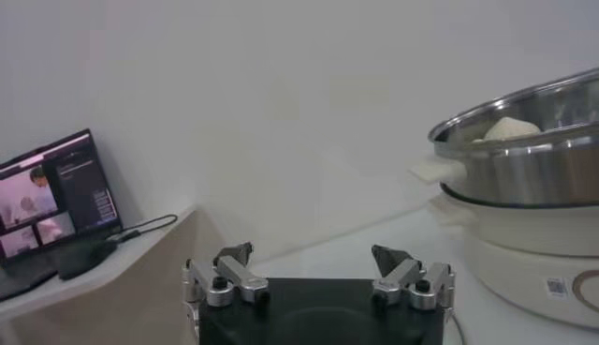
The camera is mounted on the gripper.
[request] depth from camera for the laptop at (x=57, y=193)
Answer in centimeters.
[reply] ~73.3 centimeters
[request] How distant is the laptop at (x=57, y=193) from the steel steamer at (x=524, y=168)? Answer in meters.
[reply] ~0.915 meters
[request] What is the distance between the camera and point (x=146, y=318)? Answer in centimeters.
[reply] ~82.5 centimeters
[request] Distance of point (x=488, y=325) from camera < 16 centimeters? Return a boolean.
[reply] false
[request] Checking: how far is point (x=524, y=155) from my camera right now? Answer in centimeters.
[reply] ~28.9 centimeters
